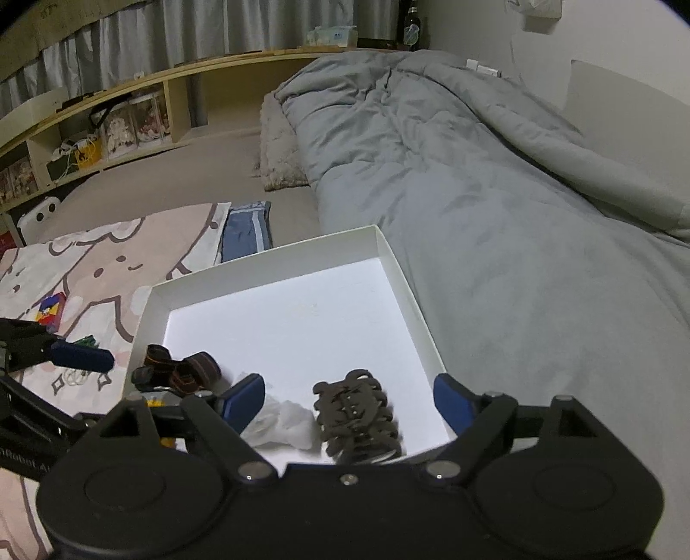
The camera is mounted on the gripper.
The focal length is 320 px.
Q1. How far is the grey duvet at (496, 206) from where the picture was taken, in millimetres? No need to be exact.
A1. Approx. 334 millimetres

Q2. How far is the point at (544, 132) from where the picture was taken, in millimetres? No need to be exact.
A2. Approx. 429 millimetres

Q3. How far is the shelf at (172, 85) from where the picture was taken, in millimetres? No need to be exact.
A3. Approx. 812 millimetres

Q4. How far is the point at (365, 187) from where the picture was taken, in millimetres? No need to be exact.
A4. Approx. 491 millimetres

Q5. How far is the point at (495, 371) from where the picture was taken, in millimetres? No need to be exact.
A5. Approx. 217 millimetres

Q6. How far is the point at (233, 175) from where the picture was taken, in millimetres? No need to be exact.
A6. Approx. 790 millimetres

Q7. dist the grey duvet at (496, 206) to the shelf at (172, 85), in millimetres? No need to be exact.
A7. Approx. 1138 millimetres

